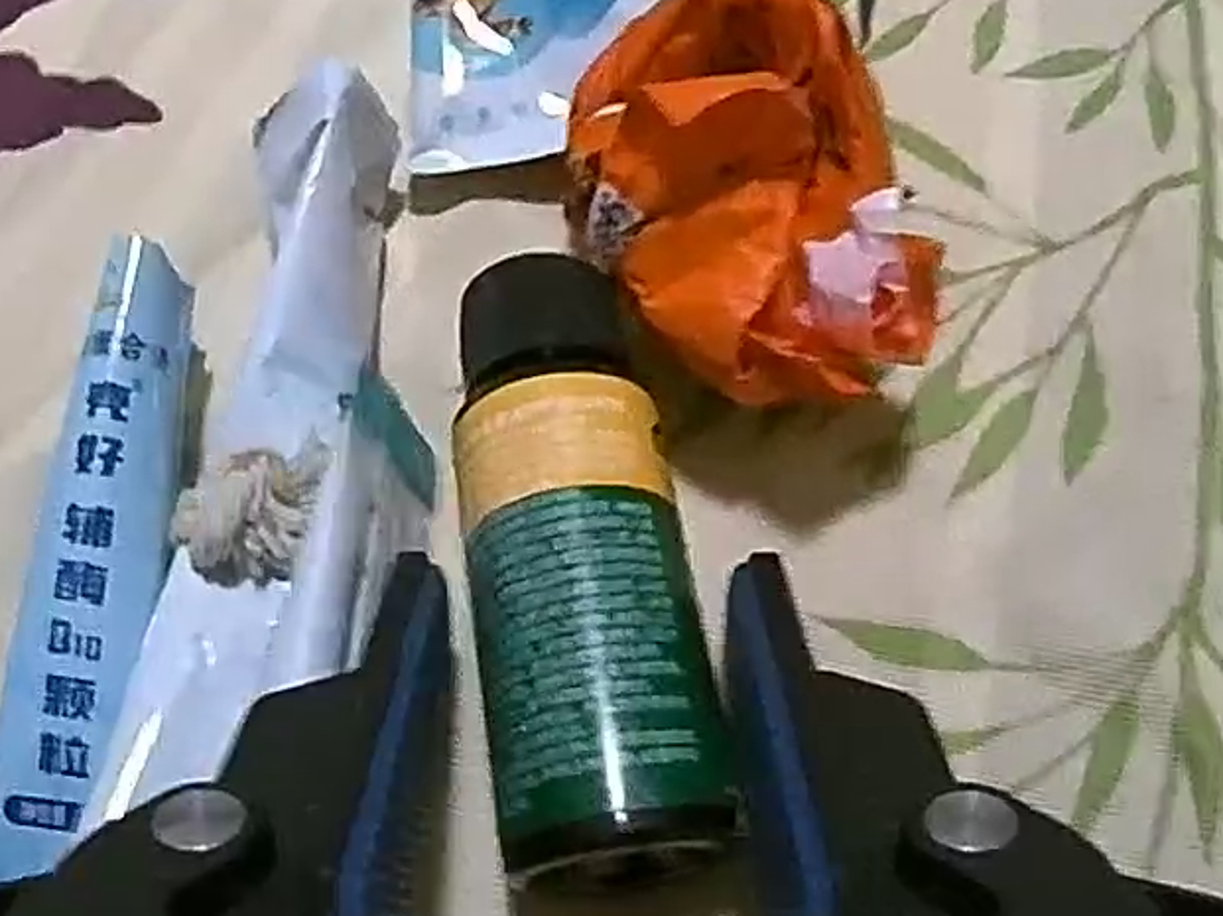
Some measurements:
Query: From this photo, how wide is the small green bottle in centimeters?
Result: 2.2 cm.
Query: Determine whether the small green bottle or the crumpled orange wrapper is closer to the camera.
Result: The small green bottle.
Query: Depth to the floral bedspread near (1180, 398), please. [centimeters]
Result: 14.6 cm.
